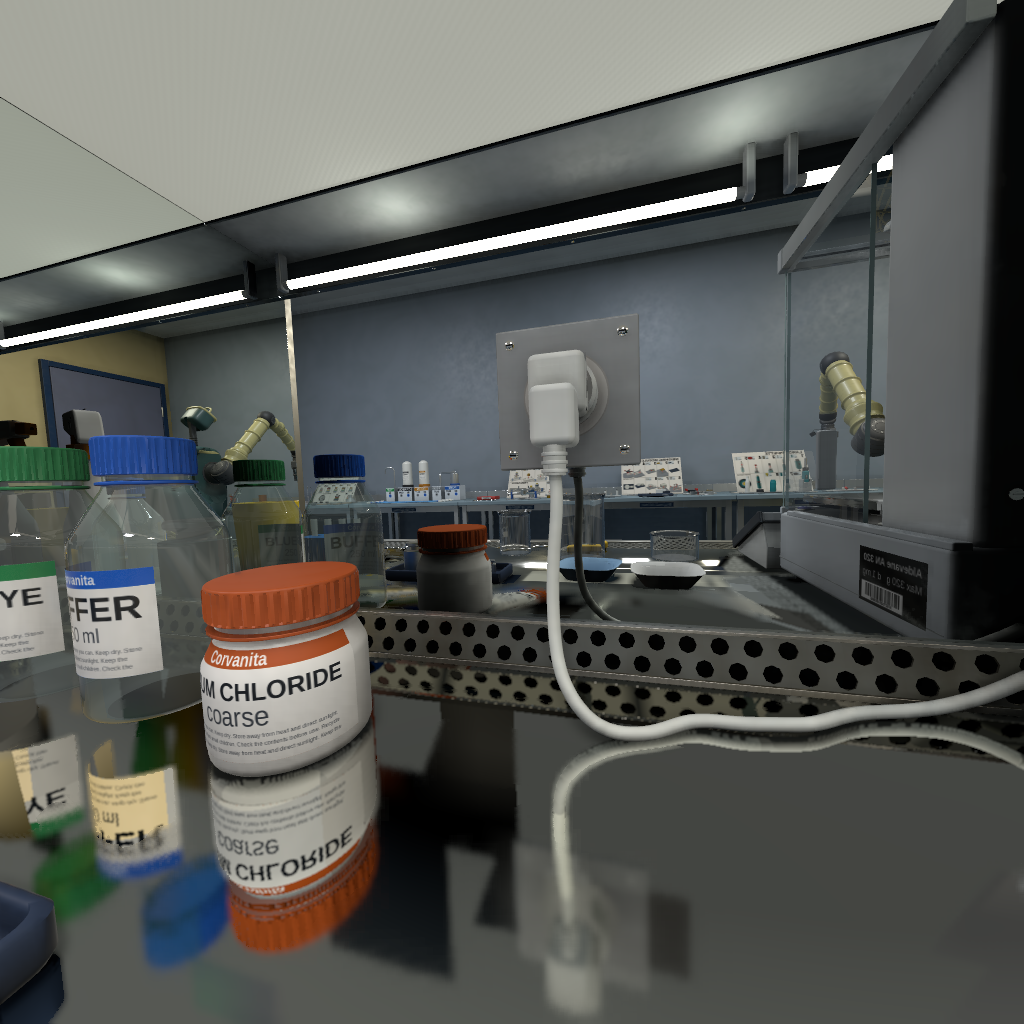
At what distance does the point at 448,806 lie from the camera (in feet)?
0.475

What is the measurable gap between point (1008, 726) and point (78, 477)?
513mm

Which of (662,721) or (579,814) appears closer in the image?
(579,814)

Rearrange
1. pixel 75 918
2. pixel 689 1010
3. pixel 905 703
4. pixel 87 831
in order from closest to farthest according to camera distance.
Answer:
pixel 689 1010 → pixel 75 918 → pixel 87 831 → pixel 905 703

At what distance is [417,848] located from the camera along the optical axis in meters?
0.128

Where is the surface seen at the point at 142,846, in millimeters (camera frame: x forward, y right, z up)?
(133, -122, -110)

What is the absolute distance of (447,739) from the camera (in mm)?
183

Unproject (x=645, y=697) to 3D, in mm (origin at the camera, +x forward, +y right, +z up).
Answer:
(212, 70, -98)

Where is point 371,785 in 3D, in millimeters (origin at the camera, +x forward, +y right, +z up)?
(156, -54, -106)

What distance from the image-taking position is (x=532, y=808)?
143 millimetres

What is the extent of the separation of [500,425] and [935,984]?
0.811ft

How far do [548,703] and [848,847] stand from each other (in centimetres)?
12.1

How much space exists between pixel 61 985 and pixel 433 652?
0.248m

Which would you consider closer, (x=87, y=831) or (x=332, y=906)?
(x=332, y=906)

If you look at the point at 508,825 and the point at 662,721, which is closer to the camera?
the point at 508,825

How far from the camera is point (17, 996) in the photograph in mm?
94

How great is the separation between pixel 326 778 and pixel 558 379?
20.2 centimetres

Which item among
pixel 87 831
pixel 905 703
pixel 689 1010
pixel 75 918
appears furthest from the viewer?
pixel 905 703

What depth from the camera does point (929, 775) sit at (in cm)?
15.1

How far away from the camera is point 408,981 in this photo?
0.094m

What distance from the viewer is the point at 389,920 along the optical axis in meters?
0.107

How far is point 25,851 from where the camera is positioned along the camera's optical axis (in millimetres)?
132

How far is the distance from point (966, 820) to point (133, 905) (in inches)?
10.06
